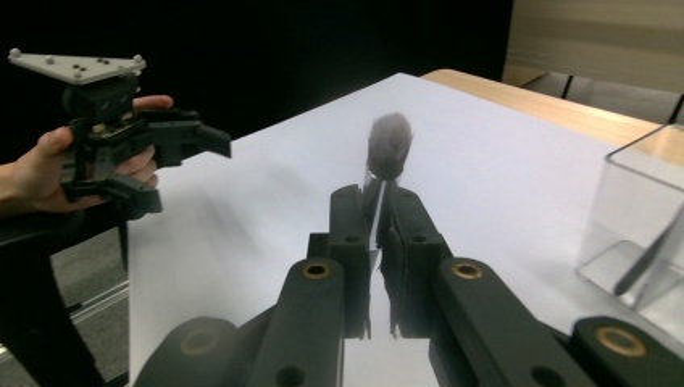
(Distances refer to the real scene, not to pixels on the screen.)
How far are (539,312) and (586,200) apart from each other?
13.3 centimetres

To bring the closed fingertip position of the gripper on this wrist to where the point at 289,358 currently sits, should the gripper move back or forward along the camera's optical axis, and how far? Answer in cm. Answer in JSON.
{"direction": "back", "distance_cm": 6.5}

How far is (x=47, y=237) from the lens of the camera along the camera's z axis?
1.159ft

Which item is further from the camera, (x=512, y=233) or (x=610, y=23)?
(x=610, y=23)

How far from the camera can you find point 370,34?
3.333 feet

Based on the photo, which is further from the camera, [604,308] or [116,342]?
[116,342]

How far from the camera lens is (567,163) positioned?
357 mm

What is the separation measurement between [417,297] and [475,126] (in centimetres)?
41.7

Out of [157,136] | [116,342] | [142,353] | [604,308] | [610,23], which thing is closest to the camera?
[604,308]

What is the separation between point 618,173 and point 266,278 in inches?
10.59

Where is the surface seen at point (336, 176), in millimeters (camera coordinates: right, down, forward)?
(-6, -19, 424)

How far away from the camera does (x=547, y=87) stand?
1857 millimetres

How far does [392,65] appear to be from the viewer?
109.3cm

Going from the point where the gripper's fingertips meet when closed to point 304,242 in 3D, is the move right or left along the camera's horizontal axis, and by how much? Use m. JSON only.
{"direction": "left", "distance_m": 0.045}

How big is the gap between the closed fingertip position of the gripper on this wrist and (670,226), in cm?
17.6

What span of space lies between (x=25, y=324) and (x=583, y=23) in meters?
1.76

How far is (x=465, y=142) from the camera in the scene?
0.42m

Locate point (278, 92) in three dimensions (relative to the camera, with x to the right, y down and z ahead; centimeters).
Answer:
(-17.5, -27.7, 97.1)

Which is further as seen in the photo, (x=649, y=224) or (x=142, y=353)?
(x=142, y=353)

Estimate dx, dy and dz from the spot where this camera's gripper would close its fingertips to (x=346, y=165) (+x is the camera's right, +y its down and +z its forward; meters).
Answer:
(-0.003, -0.041, 0.327)

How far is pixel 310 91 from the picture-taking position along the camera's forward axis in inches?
39.80

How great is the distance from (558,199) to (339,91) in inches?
32.34

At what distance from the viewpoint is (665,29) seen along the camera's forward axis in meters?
1.13

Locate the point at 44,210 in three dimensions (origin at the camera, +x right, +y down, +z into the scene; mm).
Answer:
(-302, 18, 353)

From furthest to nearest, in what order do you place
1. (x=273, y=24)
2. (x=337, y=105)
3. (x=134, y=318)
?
(x=273, y=24)
(x=337, y=105)
(x=134, y=318)

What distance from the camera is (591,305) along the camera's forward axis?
236mm

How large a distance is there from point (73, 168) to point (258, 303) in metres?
0.18
